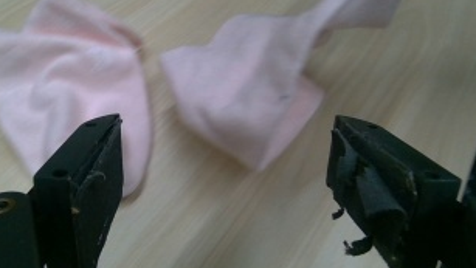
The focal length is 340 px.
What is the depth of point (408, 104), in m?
0.19
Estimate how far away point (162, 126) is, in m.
0.18
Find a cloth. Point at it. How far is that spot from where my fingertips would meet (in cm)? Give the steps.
Where the fingertips would meet: at (225, 143), depth ≈ 11.4 cm
Cloth: at (58, 70), depth ≈ 16.8 cm
Ahead = object depth − fingertip depth = 16.8 − 11.4 = 5.4 cm
Right of the fingertips ≈ -7.9 cm
Down from the fingertips ≈ -3.3 cm
Total distance = √(ahead² + right² + down²) = √(5.4² + (-7.9)² + (-3.3)²) = 10.1 cm
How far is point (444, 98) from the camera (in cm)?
19.6
